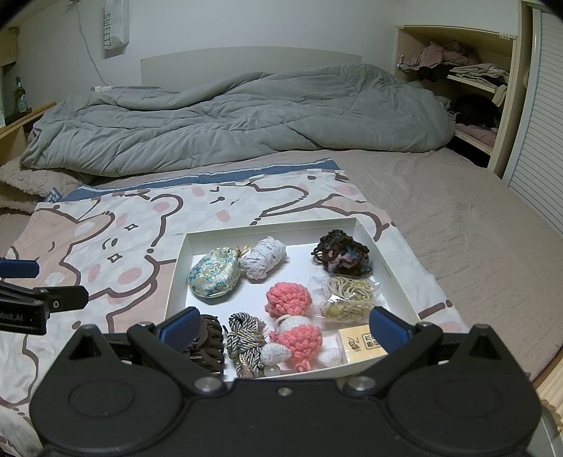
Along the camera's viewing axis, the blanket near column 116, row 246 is 18.6 inches out.
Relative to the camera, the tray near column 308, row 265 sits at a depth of 17.6 inches.
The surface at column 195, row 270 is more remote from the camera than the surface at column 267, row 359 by 5.5 inches.
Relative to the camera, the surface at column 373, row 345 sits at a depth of 11.5 inches.
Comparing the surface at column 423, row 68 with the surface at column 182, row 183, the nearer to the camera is the surface at column 182, row 183.
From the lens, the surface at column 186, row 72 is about 40.1 inches away.
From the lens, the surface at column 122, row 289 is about 15.3 inches away.
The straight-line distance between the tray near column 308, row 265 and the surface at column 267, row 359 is 8.3 inches.
